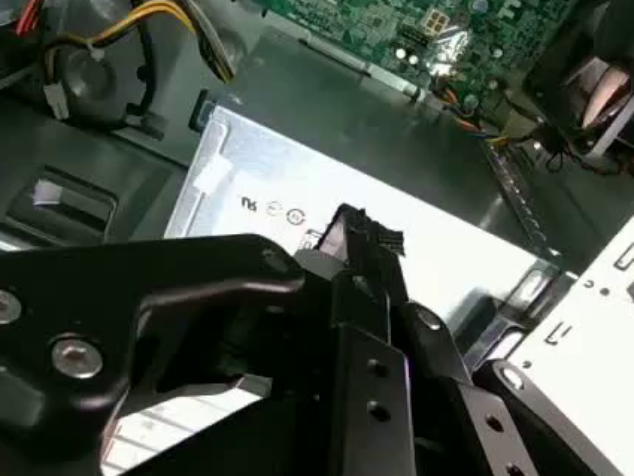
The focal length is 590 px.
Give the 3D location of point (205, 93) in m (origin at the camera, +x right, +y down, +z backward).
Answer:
(-0.065, -0.084, -0.349)

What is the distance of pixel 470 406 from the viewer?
3.66 inches

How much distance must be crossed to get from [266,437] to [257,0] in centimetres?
28.3

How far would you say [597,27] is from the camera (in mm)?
248

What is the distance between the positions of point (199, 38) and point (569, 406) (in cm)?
38.5

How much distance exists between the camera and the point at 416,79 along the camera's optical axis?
0.331 m

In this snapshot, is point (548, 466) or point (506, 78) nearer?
point (548, 466)

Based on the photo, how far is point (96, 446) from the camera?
2.82 inches

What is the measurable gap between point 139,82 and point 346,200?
0.192 meters

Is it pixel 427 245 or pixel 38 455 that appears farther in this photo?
pixel 427 245

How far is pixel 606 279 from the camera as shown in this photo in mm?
205

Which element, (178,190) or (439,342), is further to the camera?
(178,190)

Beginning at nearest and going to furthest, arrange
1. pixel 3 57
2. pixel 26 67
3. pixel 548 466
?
pixel 548 466 < pixel 3 57 < pixel 26 67

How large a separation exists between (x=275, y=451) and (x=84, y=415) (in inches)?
0.99

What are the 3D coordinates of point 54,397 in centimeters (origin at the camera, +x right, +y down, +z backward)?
(-2.9, 1.8, -6.5)

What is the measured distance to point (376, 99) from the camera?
1.018 ft

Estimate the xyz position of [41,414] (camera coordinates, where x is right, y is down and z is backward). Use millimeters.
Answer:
(-31, 20, -65)

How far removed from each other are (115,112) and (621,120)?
27.3 cm

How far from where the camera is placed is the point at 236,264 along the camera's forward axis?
0.108 metres

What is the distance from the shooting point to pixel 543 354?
0.222 m

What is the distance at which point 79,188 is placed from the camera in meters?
0.220

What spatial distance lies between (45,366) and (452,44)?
0.297m

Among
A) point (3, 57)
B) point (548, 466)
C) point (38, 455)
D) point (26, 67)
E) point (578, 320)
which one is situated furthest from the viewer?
point (26, 67)
